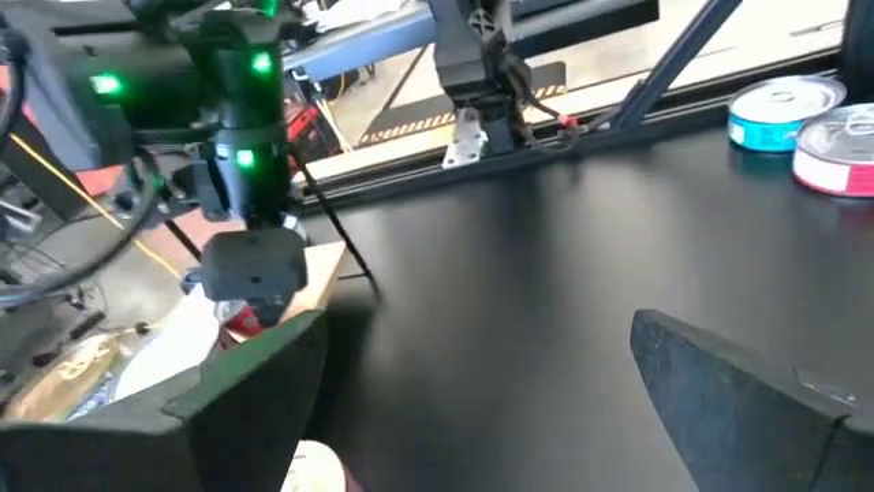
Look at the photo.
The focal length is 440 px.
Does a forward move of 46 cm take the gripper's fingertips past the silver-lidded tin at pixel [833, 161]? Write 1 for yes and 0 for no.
1

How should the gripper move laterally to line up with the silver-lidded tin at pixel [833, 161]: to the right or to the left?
right

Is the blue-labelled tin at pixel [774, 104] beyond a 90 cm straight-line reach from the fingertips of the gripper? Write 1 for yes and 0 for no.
0

